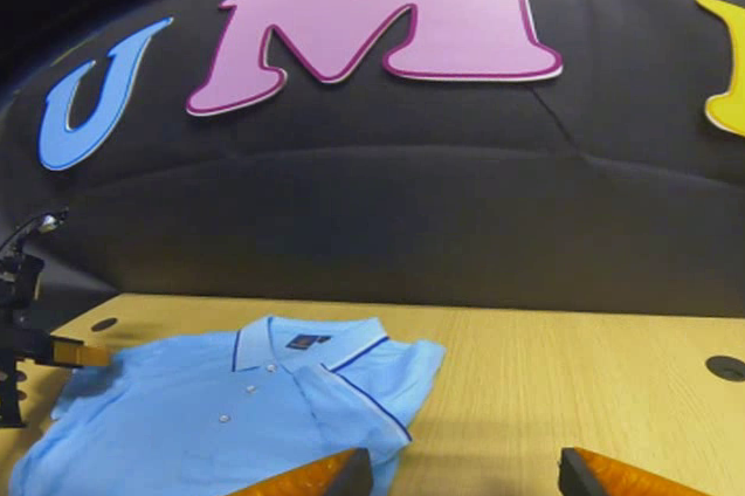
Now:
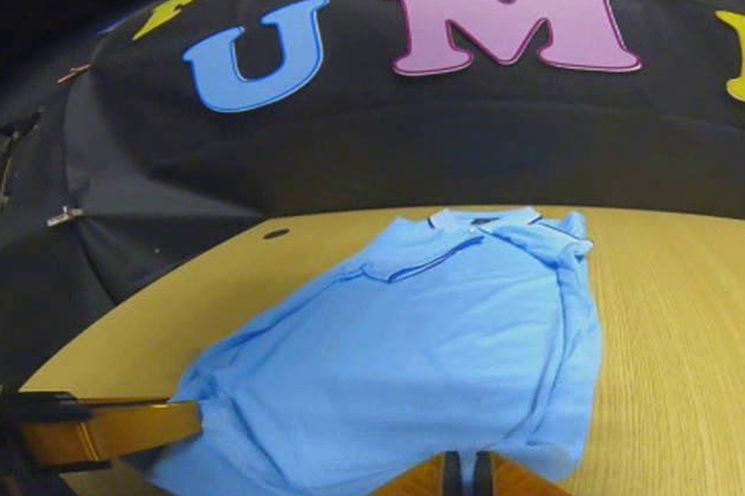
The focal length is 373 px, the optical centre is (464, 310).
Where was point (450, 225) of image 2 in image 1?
[252, 349]
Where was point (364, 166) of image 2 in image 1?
[182, 241]
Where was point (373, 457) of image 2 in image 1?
out of view
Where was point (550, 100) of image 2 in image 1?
[404, 140]
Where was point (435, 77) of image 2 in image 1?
[245, 116]
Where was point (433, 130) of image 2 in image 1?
[248, 194]
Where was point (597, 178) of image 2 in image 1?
[483, 261]
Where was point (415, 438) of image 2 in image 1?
out of view
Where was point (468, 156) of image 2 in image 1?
[295, 230]
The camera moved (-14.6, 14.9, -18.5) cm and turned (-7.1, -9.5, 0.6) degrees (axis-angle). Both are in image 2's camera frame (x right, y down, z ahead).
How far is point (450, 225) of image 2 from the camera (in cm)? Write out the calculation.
Same point in image 1: (252, 349)
Lens distortion: too large to triangulate
Depth ≈ 58.2 cm
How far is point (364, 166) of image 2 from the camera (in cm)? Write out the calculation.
Same point in image 1: (182, 241)
Lens distortion: too large to triangulate
Depth ≈ 65.3 cm
